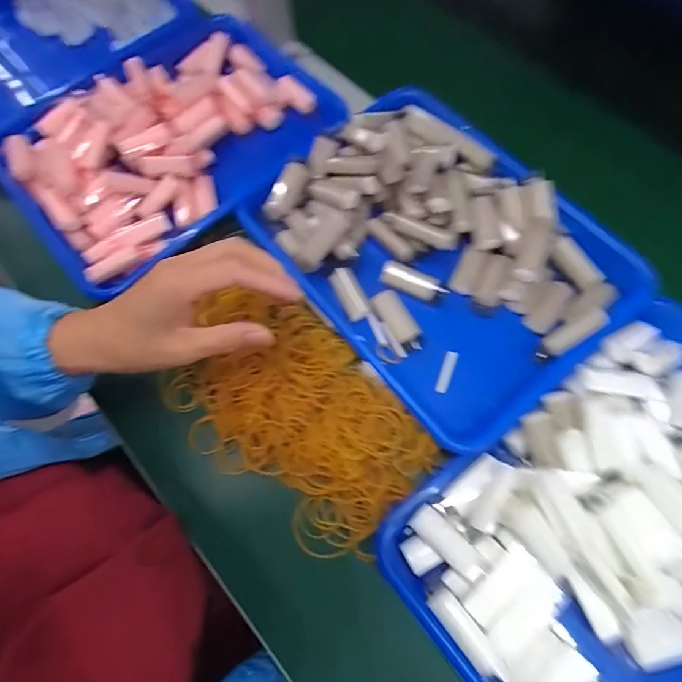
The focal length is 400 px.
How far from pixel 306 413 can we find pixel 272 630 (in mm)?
170

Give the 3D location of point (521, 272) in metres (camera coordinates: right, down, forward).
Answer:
(0.153, -0.057, 0.341)

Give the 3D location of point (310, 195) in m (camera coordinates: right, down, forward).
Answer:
(-0.031, -0.149, 0.410)

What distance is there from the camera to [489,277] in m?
0.37

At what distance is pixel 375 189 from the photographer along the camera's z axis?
386 mm

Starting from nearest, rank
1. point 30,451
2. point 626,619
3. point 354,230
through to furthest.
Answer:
point 30,451 < point 626,619 < point 354,230

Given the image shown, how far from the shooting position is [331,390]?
13.81 inches

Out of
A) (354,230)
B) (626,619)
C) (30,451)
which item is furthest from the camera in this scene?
(354,230)

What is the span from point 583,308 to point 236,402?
1.010 feet

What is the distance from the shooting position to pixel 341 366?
36.0cm

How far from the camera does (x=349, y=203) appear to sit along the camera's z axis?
1.246 feet

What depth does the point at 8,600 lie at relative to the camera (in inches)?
7.04

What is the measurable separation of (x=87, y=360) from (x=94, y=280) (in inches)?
5.91

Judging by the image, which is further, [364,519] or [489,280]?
[489,280]

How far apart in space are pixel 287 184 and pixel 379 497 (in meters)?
0.31

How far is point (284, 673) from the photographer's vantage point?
0.981ft

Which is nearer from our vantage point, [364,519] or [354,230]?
[364,519]

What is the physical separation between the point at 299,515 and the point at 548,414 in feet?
0.71

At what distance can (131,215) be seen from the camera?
40.5 centimetres

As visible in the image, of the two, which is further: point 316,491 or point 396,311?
point 396,311

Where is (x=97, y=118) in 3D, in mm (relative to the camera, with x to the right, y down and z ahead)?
(-254, -232, 417)

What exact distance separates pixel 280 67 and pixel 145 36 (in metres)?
0.16

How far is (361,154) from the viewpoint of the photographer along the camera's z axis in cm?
40.1
